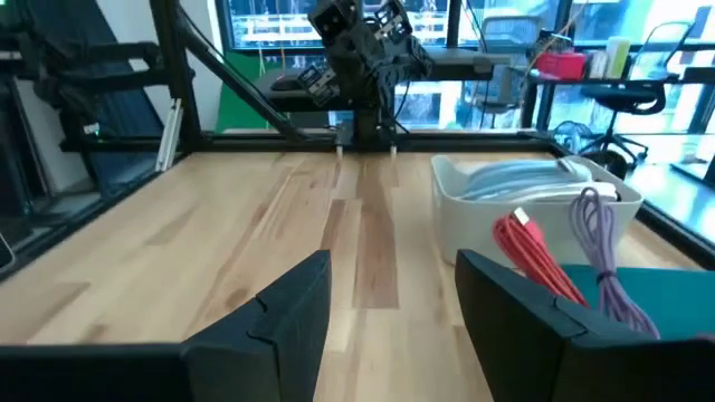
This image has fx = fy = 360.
Question: Let me know the depth of the spot at pixel (521, 46). Use feet. Leave out the unit.
Answer: 9.8

Question: Depth to the spot at pixel (670, 194), please. Use feet. Leave out the unit.
Answer: 8.2

Question: Camera distance of the spot at pixel (648, 178)? Use feet. Leave out the unit.
Answer: 9.1

Question: For my depth test, please say which of the spot at pixel (261, 370) and the spot at pixel (483, 111) is the farther object.
Answer: spot at pixel (483, 111)

Question: Work out whether the spot at pixel (625, 75) or the spot at pixel (73, 328) is the more distant one.
Answer: spot at pixel (625, 75)

